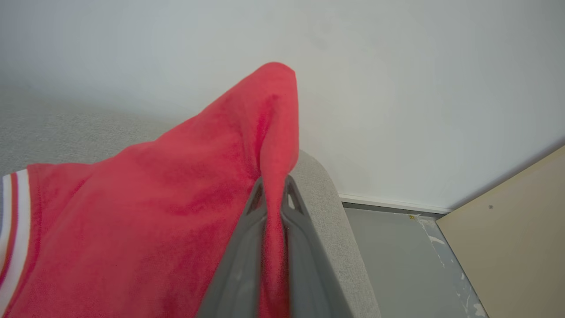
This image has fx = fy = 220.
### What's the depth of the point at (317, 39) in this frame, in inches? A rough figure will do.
Roughly 13 in.

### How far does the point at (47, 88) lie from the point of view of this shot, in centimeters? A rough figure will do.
Roughly 33 cm.

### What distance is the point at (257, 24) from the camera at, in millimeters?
Roughly 309 mm.

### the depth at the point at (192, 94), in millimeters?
Roughly 373 mm.

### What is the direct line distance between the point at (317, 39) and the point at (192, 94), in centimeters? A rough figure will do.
Roughly 23 cm.

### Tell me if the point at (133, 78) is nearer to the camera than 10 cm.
Nope.

